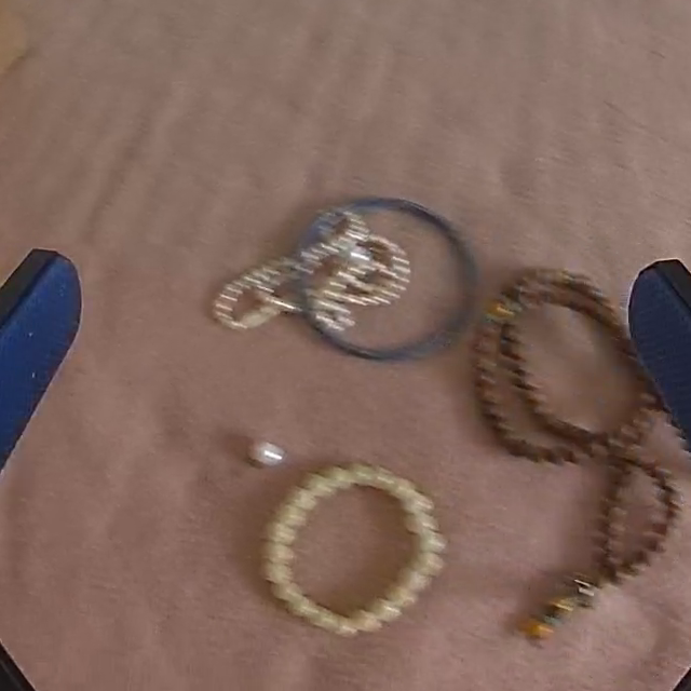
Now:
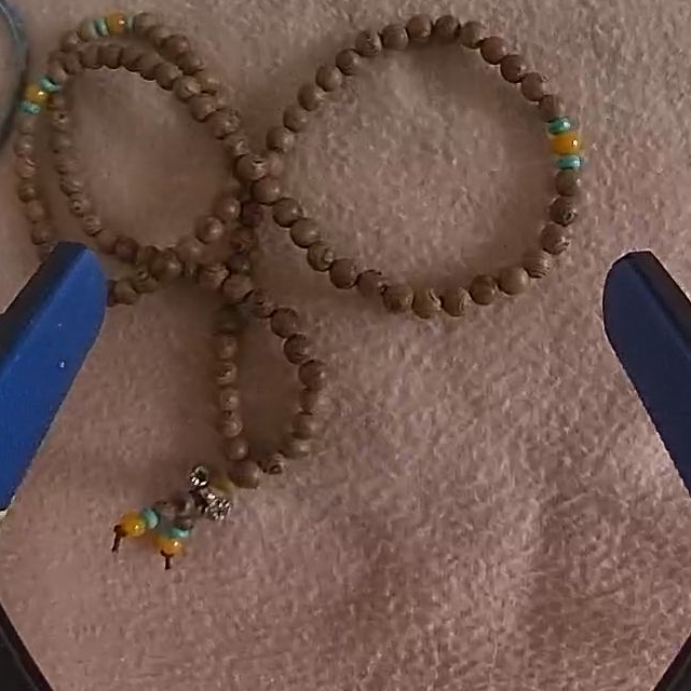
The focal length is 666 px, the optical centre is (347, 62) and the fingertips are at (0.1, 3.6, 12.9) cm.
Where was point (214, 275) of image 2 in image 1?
[623, 452]
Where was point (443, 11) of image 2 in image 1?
out of view
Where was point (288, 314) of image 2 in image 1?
[669, 477]
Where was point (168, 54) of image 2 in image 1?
[600, 309]
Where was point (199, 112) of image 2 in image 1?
[633, 351]
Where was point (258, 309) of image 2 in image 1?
[656, 471]
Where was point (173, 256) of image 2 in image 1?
[605, 436]
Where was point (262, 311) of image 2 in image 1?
[658, 473]
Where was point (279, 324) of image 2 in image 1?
[663, 483]
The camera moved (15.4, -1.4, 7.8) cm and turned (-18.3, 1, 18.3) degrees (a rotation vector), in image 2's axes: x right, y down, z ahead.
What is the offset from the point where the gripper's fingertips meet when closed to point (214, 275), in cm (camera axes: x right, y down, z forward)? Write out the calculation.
Match in image 1: (623, 452)
Lens distortion: too large to triangulate
Estimated depth: about 14.2 cm
Right of the camera: about -3.0 cm
Down from the camera: about 4.8 cm
From the fingertips = (right, down, depth) - fingertips = (-3.0, 4.8, 14.2) - (0.1, 3.6, 12.9) = (-3.1, 1.2, 1.3) cm
Between the fingers? maybe
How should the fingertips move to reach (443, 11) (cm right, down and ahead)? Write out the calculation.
Match in image 1: out of view, so can't triangulate
Estimated depth: about 16.6 cm
Right of the camera = (x - centre x) * depth / focal length = (443 - 347) * 16.6 / 666 = 2.4 cm
Down from the camera = (y - centre y) * depth / focal length = (11 - 62) * 16.6 / 666 = -1.3 cm
From the fingertips = (right, down, depth) - fingertips = (2.4, -1.3, 16.6) - (0.1, 3.6, 12.9) = (2.3, -4.9, 3.7) cm
Between the fingers? no
